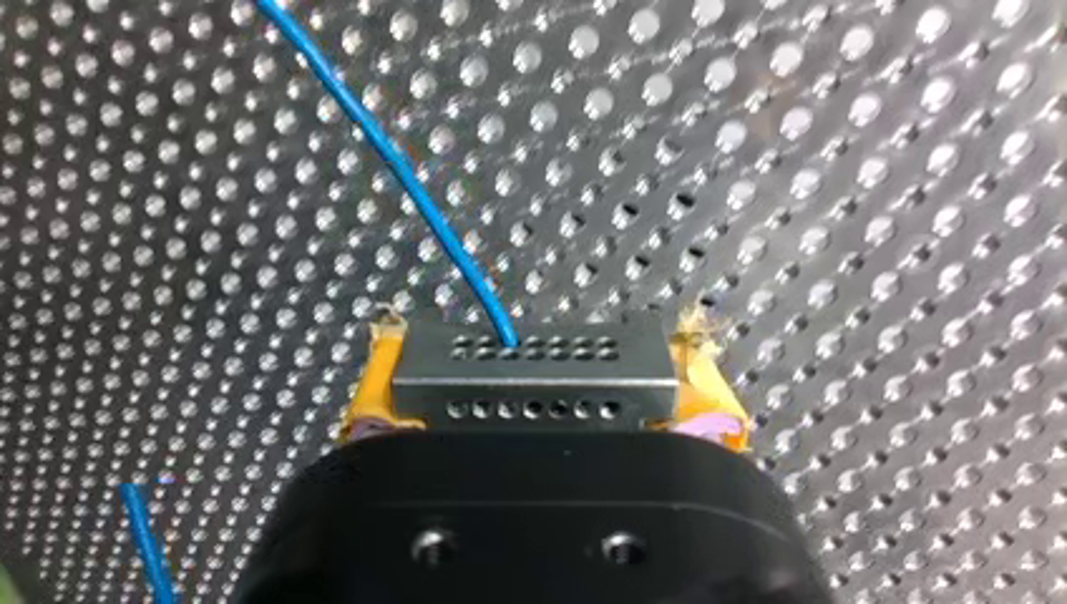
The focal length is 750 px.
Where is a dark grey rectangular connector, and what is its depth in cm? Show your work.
Pixel: (587, 373)
Edges: (396, 372), (673, 372)
Apparent size = 673 - 396 = 277 px
Real size ≈ 4.2 cm
Distance = focal length * real size / apparent size = 750 * 4.2 / 277 = 11.4 cm
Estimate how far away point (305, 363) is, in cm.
34.4
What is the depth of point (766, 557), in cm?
7.3
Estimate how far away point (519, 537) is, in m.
0.074
